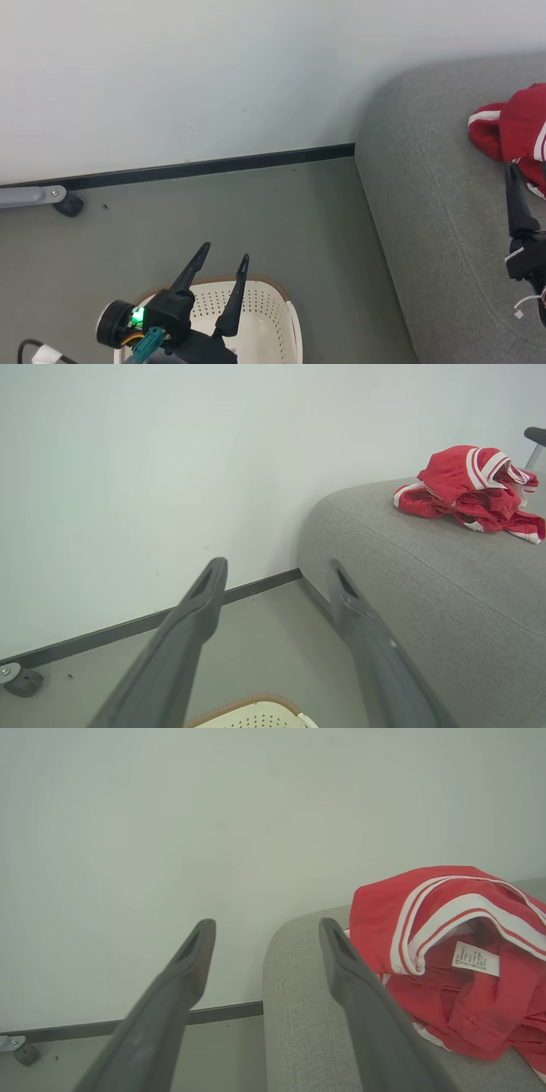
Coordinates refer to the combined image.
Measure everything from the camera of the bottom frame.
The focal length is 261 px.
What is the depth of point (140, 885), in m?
0.515
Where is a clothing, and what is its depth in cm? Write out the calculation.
Location: (469, 958)
Endpoints: (463, 1053), (524, 893)
Size in pixels = √((524 − 463)² + (1053 − 893)²) = 171 px
Physical size ≈ 13.5 cm
Depth = focal length × physical size / size in pixels = 261 × 13.5 / 171 = 20.6 cm
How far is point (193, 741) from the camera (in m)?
0.402
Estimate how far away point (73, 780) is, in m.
0.419
